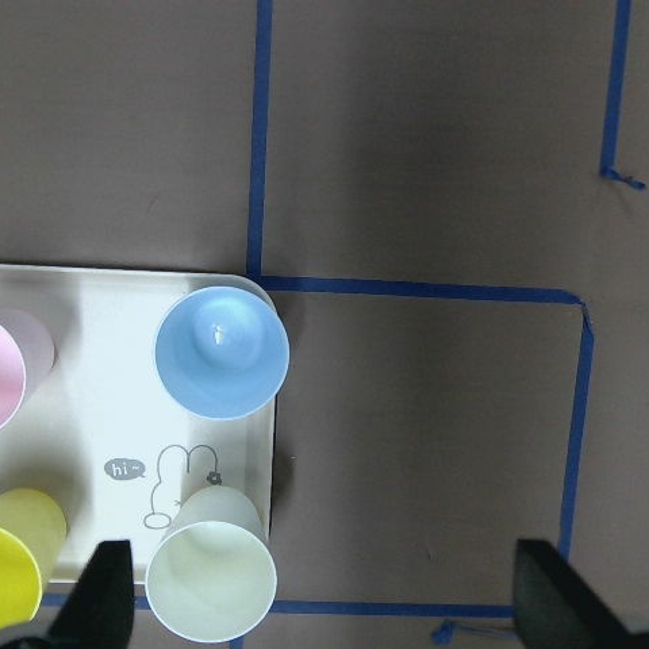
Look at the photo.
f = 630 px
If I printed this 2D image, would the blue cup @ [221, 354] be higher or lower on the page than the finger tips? In the 2D image, the blue cup @ [221, 354] appears higher than the finger tips.
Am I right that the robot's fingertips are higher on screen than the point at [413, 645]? Yes.
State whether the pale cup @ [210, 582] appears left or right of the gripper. Left, that's it.
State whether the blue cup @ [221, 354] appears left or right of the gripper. Left, that's it.
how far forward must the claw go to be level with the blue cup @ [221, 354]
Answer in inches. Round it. Roughly 11 inches ahead of the tips.
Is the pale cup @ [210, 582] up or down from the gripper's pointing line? Shift down.
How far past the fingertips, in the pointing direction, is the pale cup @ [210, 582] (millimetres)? The pale cup @ [210, 582] is 254 millimetres ahead.
